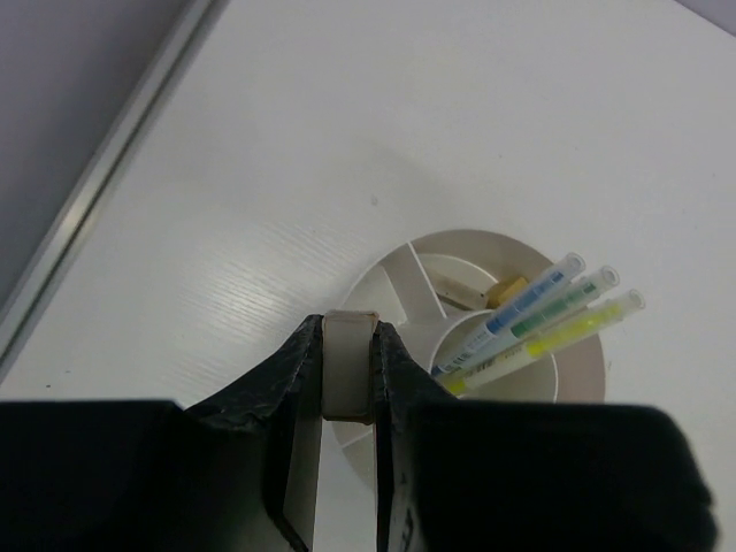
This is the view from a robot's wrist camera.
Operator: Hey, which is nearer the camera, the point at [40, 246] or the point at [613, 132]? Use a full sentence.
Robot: For the point at [40, 246] versus the point at [613, 132], closer to the camera is the point at [40, 246].
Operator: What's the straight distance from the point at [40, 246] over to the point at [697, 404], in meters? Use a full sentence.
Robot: Measured in 3D, the distance from the point at [40, 246] to the point at [697, 404] is 0.491 meters.
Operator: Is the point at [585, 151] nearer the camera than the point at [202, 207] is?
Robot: no
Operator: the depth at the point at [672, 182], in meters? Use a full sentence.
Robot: The photo places the point at [672, 182] at a depth of 0.364 meters.
